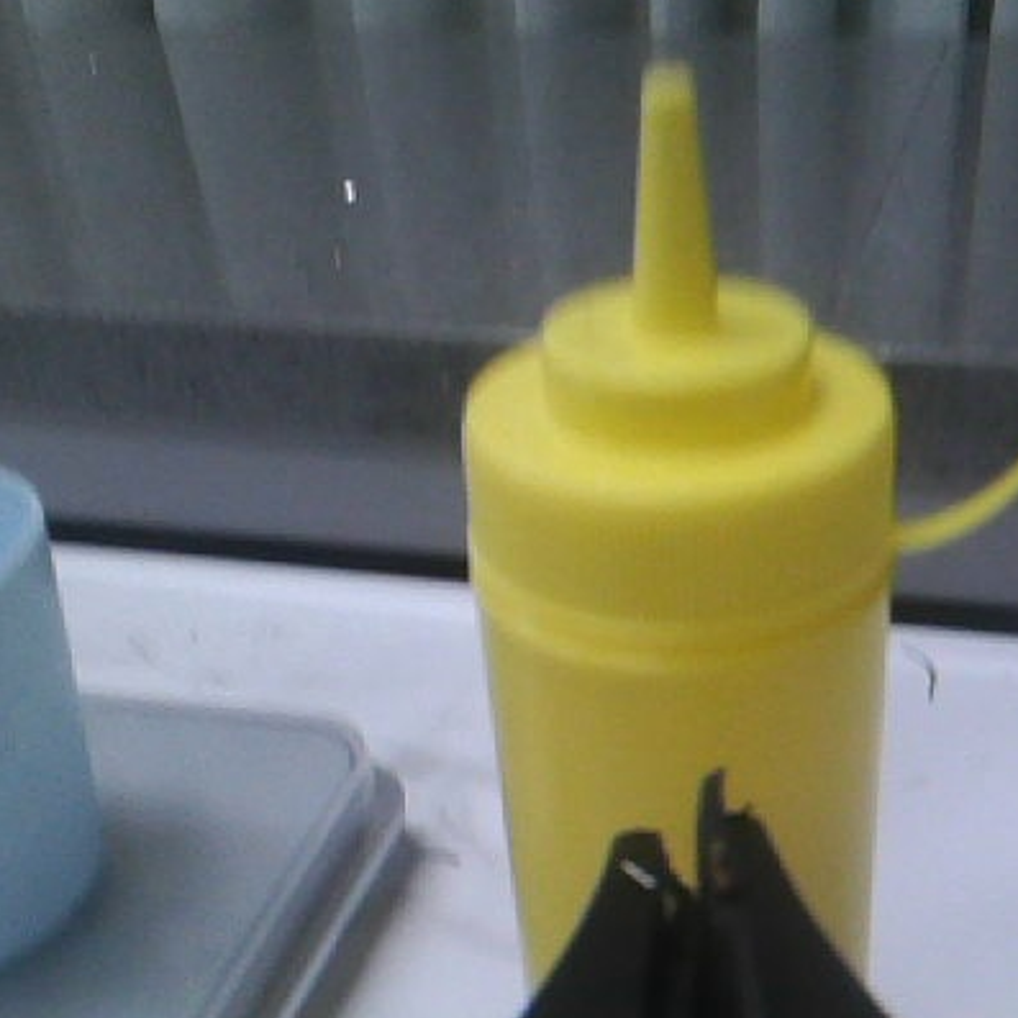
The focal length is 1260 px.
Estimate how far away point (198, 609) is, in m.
0.45
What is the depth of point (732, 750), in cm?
16.5
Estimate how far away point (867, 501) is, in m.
0.16
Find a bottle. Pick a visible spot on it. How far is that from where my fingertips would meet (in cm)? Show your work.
Where the fingertips would meet: at (701, 924), depth ≈ 11.7 cm
Bottle: at (680, 455), depth ≈ 16.0 cm
Ahead = object depth - fingertip depth = 16.0 - 11.7 = 4.3 cm
Right of the fingertips ≈ -0.1 cm
Down from the fingertips ≈ -4.8 cm
Distance = sqrt(ahead^2 + right^2 + down^2) = sqrt(4.3^2 + (-0.1)^2 + (-4.8)^2) = 6.4 cm
